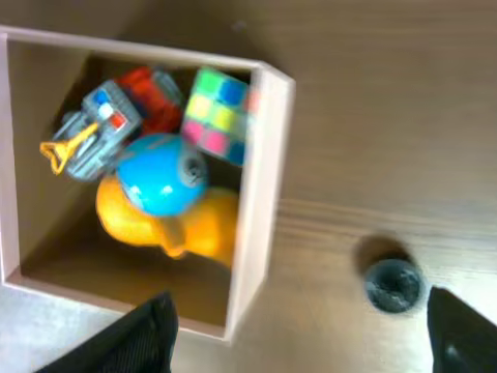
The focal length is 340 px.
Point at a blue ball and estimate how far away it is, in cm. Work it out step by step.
Position in the image: (162, 171)
Edges: (125, 193), (200, 155)
Apparent size = √((200 − 125)² + (193 − 155)²) = 84 px
True size ≈ 5.8 cm
Depth = focal length × true size / apparent size = 340 × 5.8 / 84 = 23.5 cm
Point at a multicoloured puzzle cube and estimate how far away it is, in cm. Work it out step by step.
Position in the image: (214, 124)
Edges: (208, 152), (233, 78)
Apparent size = √((233 − 208)² + (152 − 78)²) = 78 px
True size ≈ 5.8 cm
Depth = focal length × true size / apparent size = 340 × 5.8 / 78 = 25.3 cm
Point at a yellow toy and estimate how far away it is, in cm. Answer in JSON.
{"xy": [198, 232], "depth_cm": 25.5}
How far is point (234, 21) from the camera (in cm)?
28.8
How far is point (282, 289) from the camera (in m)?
0.33
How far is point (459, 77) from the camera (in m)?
0.27
